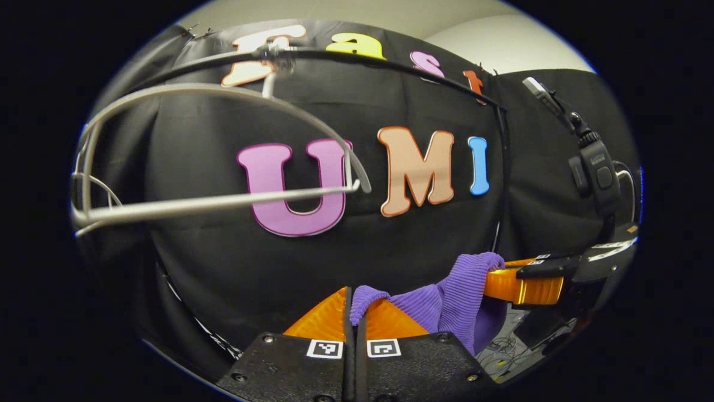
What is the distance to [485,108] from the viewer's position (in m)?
0.69

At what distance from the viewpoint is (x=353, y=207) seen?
53.7 cm

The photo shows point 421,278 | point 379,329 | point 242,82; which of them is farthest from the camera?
point 421,278

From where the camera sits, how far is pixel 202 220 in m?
0.39

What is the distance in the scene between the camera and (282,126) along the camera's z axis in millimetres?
453

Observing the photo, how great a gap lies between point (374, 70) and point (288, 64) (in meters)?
0.52

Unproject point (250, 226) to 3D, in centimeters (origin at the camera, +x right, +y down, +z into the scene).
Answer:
(-28.2, 7.7, 45.4)

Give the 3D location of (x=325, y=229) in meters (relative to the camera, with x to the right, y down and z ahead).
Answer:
(-0.087, 0.091, 0.522)

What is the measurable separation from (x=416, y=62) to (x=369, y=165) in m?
0.55

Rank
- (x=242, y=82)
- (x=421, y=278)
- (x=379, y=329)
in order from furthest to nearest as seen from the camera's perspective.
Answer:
1. (x=421, y=278)
2. (x=242, y=82)
3. (x=379, y=329)

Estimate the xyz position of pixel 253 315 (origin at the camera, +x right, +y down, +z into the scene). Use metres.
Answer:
(-0.338, 0.429, 0.461)

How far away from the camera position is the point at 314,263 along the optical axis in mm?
521

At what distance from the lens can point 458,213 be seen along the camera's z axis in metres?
0.66

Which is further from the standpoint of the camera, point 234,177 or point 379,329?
point 234,177

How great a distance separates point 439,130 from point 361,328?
0.68m

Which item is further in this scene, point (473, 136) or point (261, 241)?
point (473, 136)

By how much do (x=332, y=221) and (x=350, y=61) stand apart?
1.450 feet

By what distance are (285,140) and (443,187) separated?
0.53m

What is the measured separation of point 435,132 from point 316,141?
39.1cm

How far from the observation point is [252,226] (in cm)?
45.6

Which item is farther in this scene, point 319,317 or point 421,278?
point 421,278

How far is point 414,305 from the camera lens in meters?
0.14

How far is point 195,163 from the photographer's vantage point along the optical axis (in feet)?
1.24
